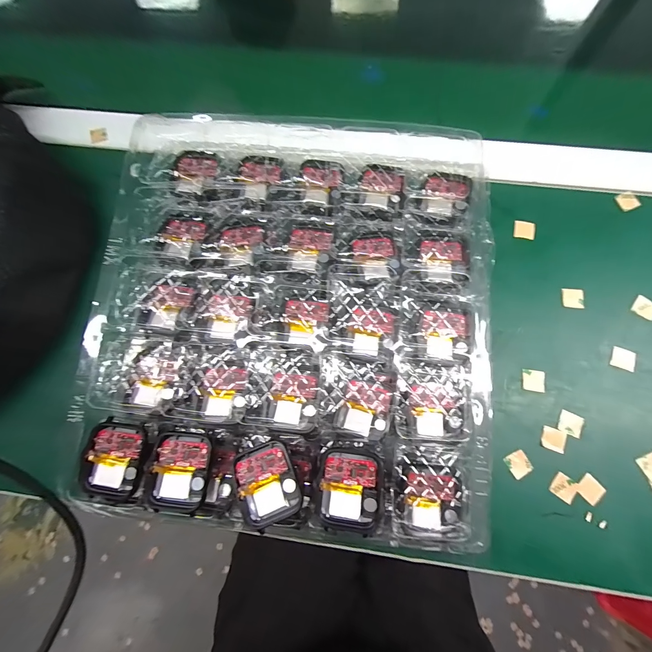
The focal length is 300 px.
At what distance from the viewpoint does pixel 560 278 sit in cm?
24.3

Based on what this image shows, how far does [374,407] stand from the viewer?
0.636ft

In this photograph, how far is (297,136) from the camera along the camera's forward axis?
23.3 cm

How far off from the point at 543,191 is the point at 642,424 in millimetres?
195

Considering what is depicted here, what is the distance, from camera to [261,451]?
18.6cm

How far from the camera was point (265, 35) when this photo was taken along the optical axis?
0.859 meters

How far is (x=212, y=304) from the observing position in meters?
0.207

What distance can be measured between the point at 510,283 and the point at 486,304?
43 mm

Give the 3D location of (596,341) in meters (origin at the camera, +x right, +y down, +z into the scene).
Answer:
(0.206, 0.012, 0.230)

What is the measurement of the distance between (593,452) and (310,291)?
22.9cm

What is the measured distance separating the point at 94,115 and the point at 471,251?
0.370 metres

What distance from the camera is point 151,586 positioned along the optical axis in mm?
806

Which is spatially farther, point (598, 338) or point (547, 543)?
point (598, 338)

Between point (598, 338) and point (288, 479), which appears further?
point (598, 338)

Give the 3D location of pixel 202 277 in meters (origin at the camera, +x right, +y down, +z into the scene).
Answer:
(-0.091, -0.036, 0.222)

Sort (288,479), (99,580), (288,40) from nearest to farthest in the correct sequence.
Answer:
(288,479), (99,580), (288,40)

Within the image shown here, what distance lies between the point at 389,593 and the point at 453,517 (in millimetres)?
196

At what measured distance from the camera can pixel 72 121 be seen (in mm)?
281

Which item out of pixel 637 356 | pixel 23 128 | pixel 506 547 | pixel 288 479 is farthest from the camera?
pixel 23 128

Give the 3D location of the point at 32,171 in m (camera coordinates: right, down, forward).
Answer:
(-0.234, -0.123, 0.240)

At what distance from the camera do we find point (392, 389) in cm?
19.7

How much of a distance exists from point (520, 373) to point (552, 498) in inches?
3.39

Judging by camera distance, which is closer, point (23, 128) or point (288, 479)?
point (288, 479)
